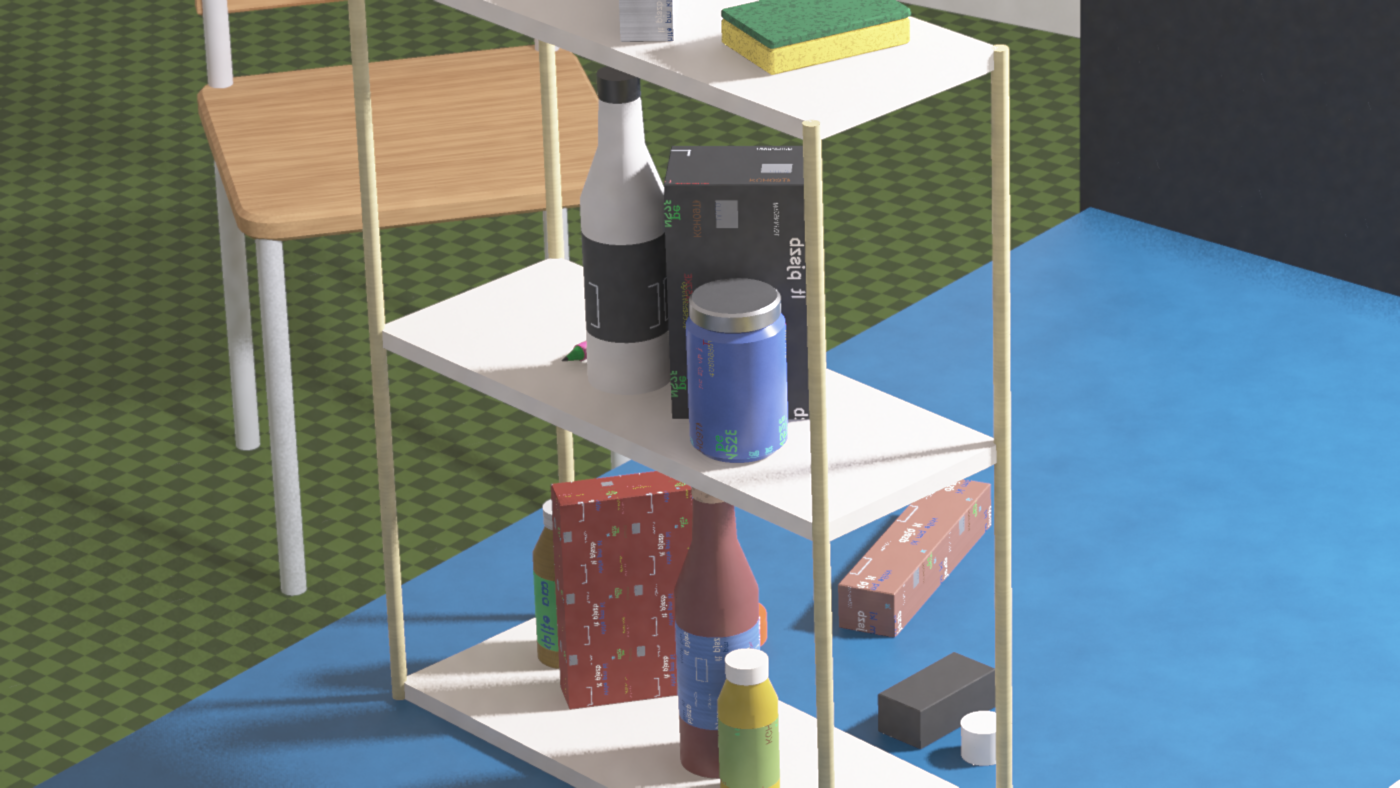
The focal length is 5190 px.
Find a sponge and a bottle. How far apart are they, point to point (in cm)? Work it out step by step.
Sponge: pixel (812, 30), depth ≈ 339.7 cm
Bottle: pixel (624, 249), depth ≈ 358.7 cm
Gap across the image ≈ 18.7 cm
Depth gap = 358.7 − 339.7 = 19.0 cm
Straight-line distance = √(gap across the image² + depth gap²) = √(18.7² + 19.0²) = 26.7 cm
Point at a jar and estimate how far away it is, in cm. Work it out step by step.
Pixel: (736, 370)
Edges: (734, 278), (739, 462)
Size in the image = √((739 − 734)² + (462 − 278)²) = 184 px
Actual size ≈ 12.5 cm
Depth = focal length × actual size ÷ size in the image = 5190 × 12.5 ÷ 184 = 352.6 cm
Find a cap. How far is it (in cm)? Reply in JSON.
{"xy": [979, 738], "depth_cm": 375.1}
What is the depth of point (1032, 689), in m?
3.861
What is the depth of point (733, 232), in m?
3.533
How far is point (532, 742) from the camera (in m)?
3.783
